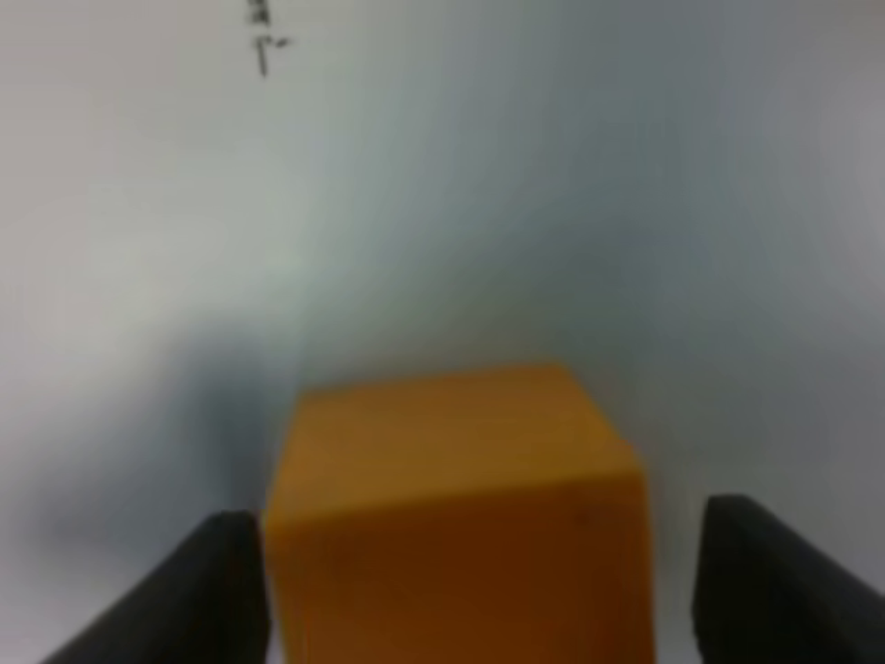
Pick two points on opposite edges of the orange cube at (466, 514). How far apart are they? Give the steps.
Actual size ~ 4.2 cm
Opposite edges: (268, 514), (647, 514)
Size in the image = 647 - 268 = 379 px
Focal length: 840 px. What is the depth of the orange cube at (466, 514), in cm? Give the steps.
Distance = focal length * actual size / size in the image = 840 * 4.2 / 379 = 9.3 cm
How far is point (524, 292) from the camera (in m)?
0.127
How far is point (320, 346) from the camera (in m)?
0.125
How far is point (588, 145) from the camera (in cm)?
12.3
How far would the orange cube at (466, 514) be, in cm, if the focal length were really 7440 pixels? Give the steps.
Distance = focal length * actual size / size in the image = 7440 * 4.2 / 379 = 82.4 cm
